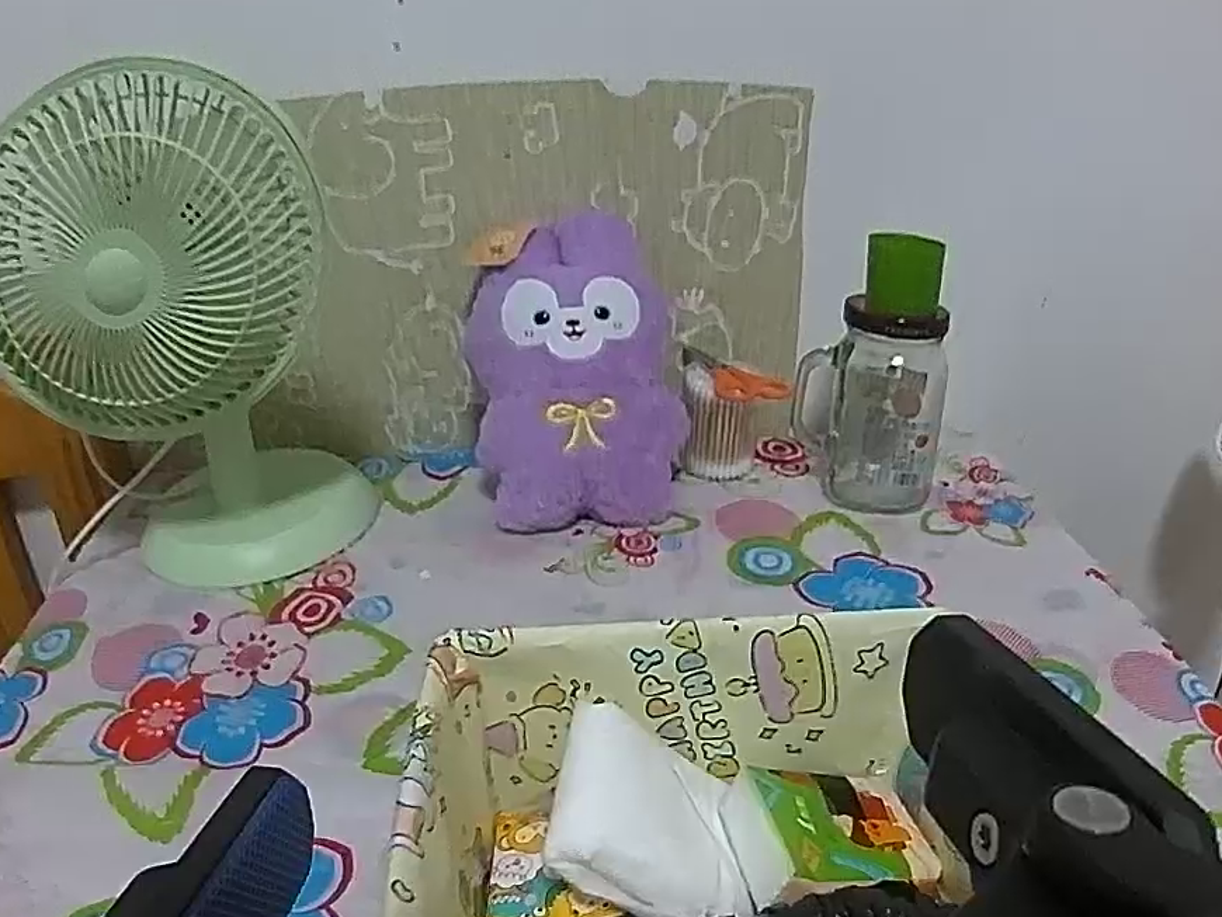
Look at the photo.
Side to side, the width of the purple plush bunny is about 0.119 m.
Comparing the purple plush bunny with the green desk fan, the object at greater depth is the purple plush bunny.
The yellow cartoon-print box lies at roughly 0.319 m from the camera.
